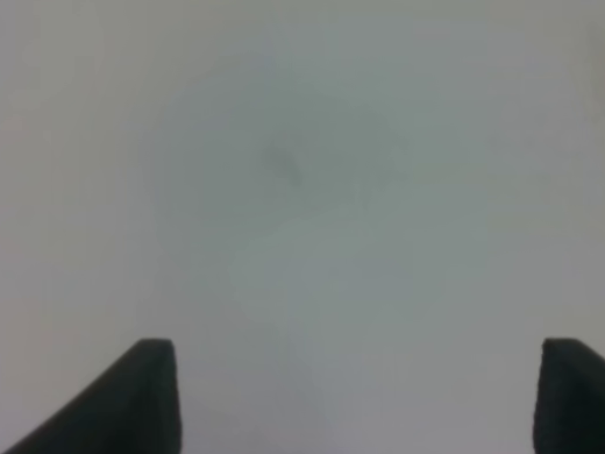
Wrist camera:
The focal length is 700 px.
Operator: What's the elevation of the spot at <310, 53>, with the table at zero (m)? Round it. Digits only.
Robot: 0.00
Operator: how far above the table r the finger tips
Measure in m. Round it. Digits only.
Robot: 0.22
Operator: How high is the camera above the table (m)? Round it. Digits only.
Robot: 0.33
